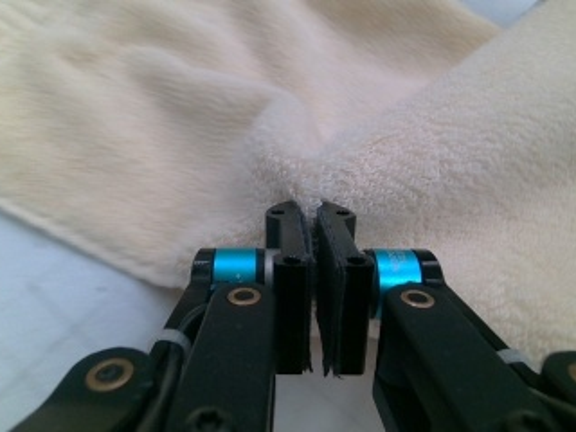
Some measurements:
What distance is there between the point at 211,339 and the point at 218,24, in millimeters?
~230 mm
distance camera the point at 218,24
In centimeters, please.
~24.1 cm
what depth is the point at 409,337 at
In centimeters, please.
~6.3 cm
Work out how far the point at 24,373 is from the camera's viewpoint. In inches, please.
~4.8 in
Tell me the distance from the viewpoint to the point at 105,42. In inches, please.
~8.7 in
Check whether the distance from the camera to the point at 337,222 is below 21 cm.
yes
